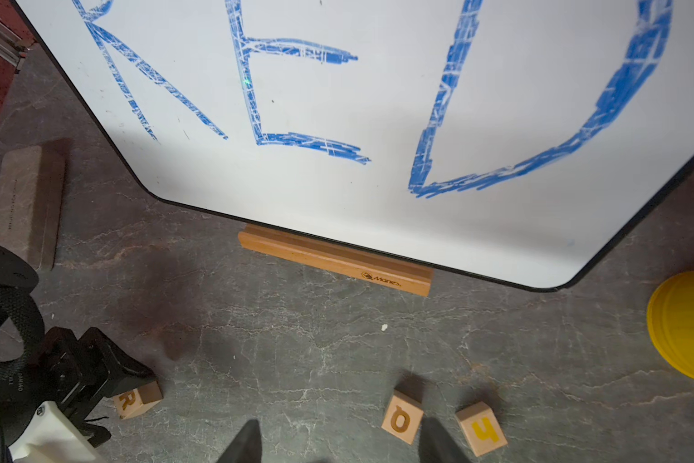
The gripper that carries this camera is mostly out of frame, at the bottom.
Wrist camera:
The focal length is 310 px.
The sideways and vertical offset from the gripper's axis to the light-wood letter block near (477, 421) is 4.7 inches to the right and 5.6 inches down.
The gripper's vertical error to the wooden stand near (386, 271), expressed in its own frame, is 1.5 inches down.
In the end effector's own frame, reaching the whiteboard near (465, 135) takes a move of 2.9 inches to the right, 2.8 inches up and 5.0 inches forward.
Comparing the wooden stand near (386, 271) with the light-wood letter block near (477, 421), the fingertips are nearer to the wooden stand.
